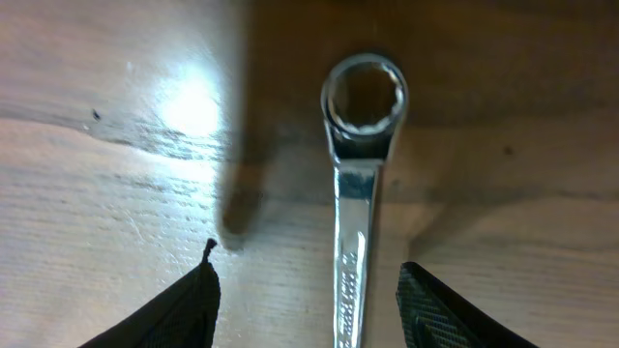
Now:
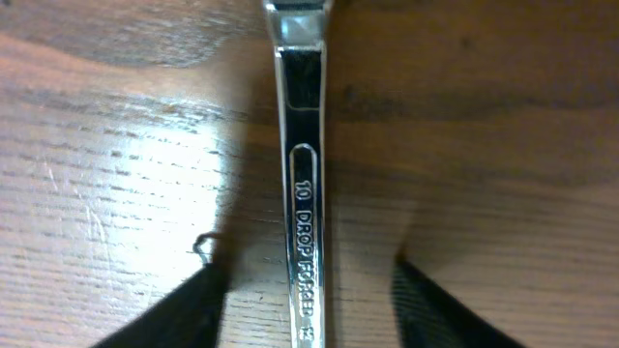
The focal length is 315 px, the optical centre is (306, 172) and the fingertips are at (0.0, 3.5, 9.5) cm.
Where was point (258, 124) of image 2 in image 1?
[311, 204]
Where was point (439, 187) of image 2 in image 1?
[465, 248]
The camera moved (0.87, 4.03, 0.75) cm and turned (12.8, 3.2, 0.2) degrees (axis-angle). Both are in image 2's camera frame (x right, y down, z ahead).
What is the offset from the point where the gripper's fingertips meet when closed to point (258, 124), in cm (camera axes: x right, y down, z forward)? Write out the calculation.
In image 1: (311, 204)
Lens distortion: small
With the camera's turn undone = (311, 204) rotated by (-12.8, -3.2, -0.2) degrees = (293, 278)
Disparity in y = 278 − 124 = 154 px
Pixels from centre = 278 − 172 = 106 px
Depth = (focal length × move down − pixels from centre × move ahead) ÷ disparity = (315 × 4.03 − 106 × 0.75) ÷ 154 = (1269.45 − 79.5) ÷ 154 = 1189.95 ÷ 154 = 7.7 cm
Right of the camera = (x − centre x) × depth ÷ focal length = (258 − 306) × 7.7 ÷ 315 = -1.2 cm
Down from the camera = (y − centre y) × depth ÷ focal length = (124 − 172) × 7.7 ÷ 315 = -1.2 cm
Offset = (right, down, depth) − fingertips = (-1.2, -1.2, 7.7) − (0.0, 3.5, 9.5) = (-1.2, -4.7, -1.8) cm
Between the fingers? no
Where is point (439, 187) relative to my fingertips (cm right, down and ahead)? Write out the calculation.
In image 1: (465, 248)
Lens distortion: small
With the camera's turn undone = (465, 248) rotated by (-12.8, -3.2, -0.2) degrees = (456, 324)
Disparity in y = 324 − 187 = 137 px
Pixels from centre = 324 − 172 = 152 px
Depth = (focal length × move down − pixels from centre × move ahead) ÷ disparity = (315 × 4.03 − 152 × 0.75) ÷ 137 = (1269.45 − 114) ÷ 137 = 1155.45 ÷ 137 = 8.4 cm
Right of the camera = (x − centre x) × depth ÷ focal length = (439 − 306) × 8.4 ÷ 315 = 3.5 cm
Down from the camera = (y − centre y) × depth ÷ focal length = (187 − 172) × 8.4 ÷ 315 = 0.4 cm
Offset = (right, down, depth) − fingertips = (3.5, 0.4, 8.4) − (0.0, 3.5, 9.5) = (3.5, -3.1, -1.1) cm
Between the fingers? no
